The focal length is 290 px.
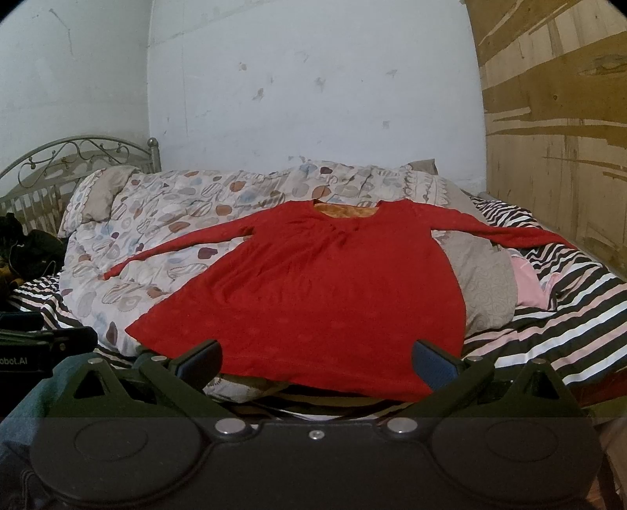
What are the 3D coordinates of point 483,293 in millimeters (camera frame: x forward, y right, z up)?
(326, 209, -29)

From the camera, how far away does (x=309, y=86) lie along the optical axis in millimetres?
1534

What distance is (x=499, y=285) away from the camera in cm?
33.5

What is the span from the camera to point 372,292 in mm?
337

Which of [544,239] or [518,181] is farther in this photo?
[518,181]

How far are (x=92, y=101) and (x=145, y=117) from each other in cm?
55.9

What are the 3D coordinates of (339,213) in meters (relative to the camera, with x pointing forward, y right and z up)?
(0.694, 0.054, 0.136)

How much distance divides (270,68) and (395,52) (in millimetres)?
777

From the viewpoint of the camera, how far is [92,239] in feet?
2.727

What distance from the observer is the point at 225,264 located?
0.470m

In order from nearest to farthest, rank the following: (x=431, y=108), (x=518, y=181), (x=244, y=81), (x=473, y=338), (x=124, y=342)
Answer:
(x=473, y=338) → (x=124, y=342) → (x=518, y=181) → (x=431, y=108) → (x=244, y=81)

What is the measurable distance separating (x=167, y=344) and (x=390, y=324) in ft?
0.828

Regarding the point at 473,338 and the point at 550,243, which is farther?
the point at 550,243

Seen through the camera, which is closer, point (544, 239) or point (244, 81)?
point (544, 239)

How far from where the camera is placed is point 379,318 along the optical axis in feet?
0.975

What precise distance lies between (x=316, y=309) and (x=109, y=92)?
2.167 m

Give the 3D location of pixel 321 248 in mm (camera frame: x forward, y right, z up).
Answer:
(473, 7, 36)

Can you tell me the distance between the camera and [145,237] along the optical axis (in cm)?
73.6

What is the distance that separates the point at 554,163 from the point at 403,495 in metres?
1.130

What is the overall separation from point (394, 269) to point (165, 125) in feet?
7.242

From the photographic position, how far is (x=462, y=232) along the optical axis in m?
0.545

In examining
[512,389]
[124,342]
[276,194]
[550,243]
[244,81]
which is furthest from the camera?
[244,81]

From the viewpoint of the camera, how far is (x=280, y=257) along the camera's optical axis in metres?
0.468
